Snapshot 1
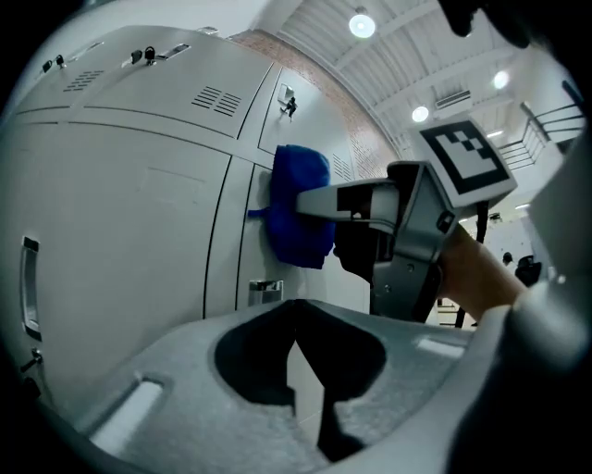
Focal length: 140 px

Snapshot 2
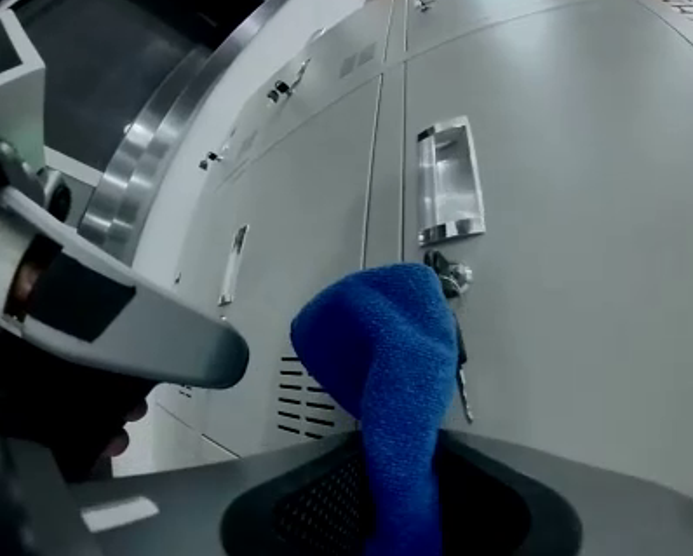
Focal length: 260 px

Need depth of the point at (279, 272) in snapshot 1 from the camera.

about 168 millimeters

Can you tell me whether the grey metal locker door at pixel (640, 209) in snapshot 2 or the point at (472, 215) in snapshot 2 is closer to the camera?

the grey metal locker door at pixel (640, 209) in snapshot 2

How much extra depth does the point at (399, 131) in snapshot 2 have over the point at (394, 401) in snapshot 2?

about 138 millimeters

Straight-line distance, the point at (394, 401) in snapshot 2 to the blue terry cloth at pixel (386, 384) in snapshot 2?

about 6 millimeters

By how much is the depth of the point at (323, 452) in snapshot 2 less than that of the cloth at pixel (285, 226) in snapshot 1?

68 millimeters

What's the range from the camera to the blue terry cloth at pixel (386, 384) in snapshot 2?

about 82 millimeters

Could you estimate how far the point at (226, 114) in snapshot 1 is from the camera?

about 155 millimeters

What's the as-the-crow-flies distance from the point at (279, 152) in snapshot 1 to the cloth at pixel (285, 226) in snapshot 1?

about 86 millimeters

